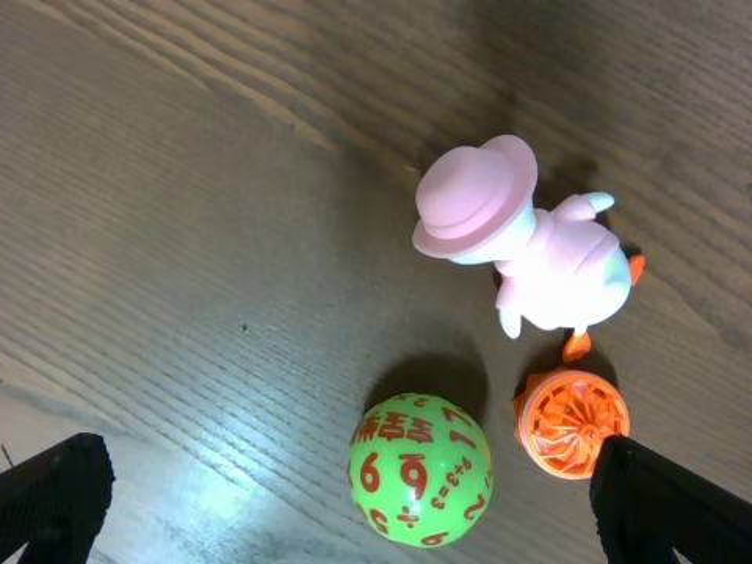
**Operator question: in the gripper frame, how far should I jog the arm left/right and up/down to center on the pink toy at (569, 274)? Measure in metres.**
0.101 m to the right, 0.023 m down

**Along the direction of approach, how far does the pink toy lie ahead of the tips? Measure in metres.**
0.130 m

